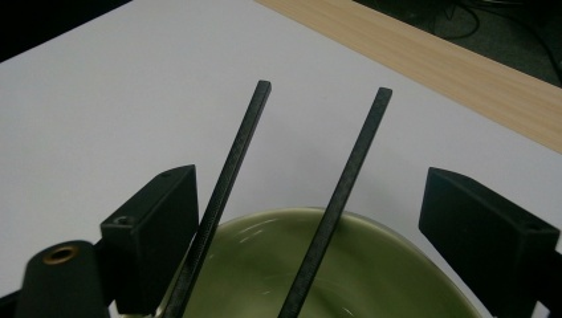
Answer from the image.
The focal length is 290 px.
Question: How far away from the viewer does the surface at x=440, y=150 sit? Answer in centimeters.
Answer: ~20.1 centimeters

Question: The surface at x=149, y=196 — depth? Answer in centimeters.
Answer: ~7.3 centimeters

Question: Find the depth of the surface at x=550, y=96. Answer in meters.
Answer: ~0.248 meters

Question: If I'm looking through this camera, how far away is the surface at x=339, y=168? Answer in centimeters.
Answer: ~19.8 centimeters

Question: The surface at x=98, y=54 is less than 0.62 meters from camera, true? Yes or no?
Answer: yes

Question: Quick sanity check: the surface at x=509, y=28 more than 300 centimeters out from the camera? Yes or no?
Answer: no

